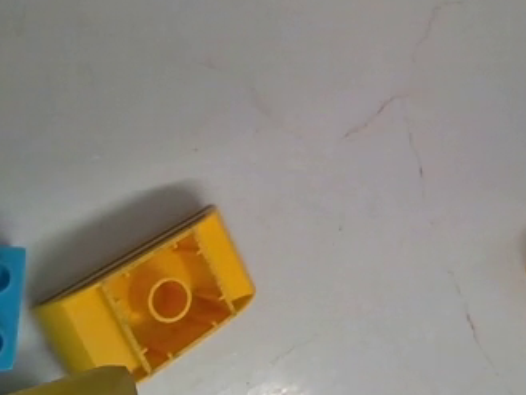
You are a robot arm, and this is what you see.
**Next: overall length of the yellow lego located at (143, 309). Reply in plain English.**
In the real world, the longest dimension of the yellow lego located at (143, 309) is about 6 cm.

